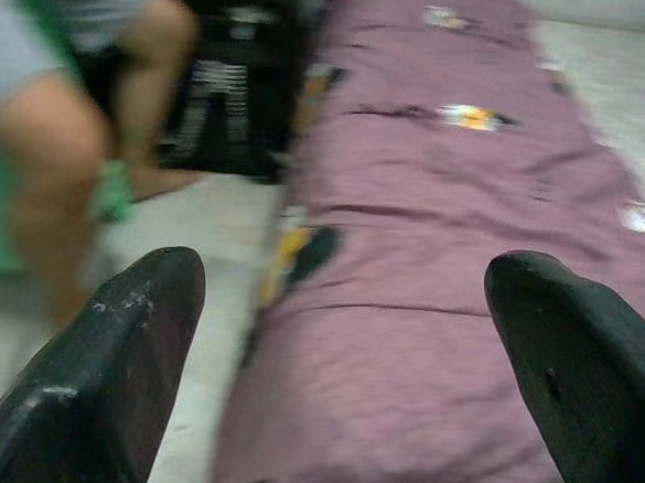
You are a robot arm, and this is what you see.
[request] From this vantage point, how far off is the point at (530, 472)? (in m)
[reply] approximately 0.328 m
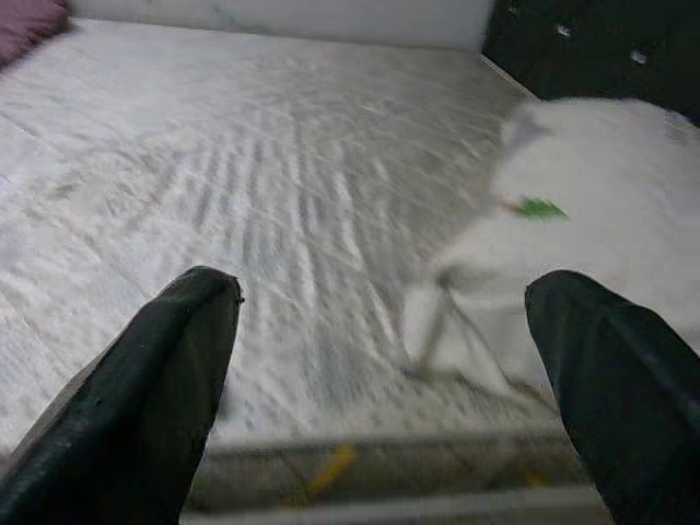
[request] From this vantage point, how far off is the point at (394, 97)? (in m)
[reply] approximately 1.037 m
